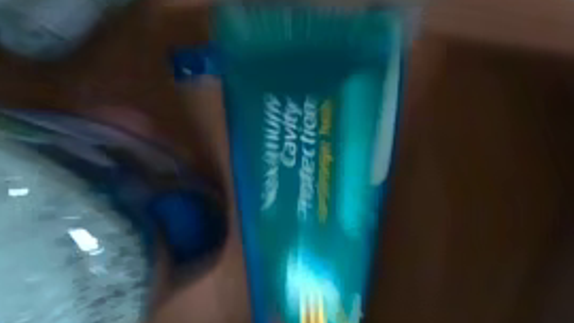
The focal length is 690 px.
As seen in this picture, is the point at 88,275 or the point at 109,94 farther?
the point at 109,94

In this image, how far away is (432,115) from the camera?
0.668 feet

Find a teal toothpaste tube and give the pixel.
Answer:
[307,185]

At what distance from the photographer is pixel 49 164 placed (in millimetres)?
117

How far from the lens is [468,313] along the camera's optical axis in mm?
204

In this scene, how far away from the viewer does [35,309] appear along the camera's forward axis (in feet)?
0.362

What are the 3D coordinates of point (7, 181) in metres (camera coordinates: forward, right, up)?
(0.109, -0.043, -0.003)

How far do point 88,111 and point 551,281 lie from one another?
0.146 m

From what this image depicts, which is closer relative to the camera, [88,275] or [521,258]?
[88,275]

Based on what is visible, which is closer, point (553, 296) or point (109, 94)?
point (553, 296)

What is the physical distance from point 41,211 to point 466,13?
113mm

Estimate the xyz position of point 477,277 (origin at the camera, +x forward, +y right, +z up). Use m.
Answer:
(0.204, 0.057, -0.035)

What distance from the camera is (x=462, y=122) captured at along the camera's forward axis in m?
0.203

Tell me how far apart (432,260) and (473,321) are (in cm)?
2.2

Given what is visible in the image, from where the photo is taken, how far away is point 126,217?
0.122 metres

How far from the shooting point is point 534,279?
0.663 ft

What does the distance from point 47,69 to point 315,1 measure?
0.083 m

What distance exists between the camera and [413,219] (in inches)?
8.07
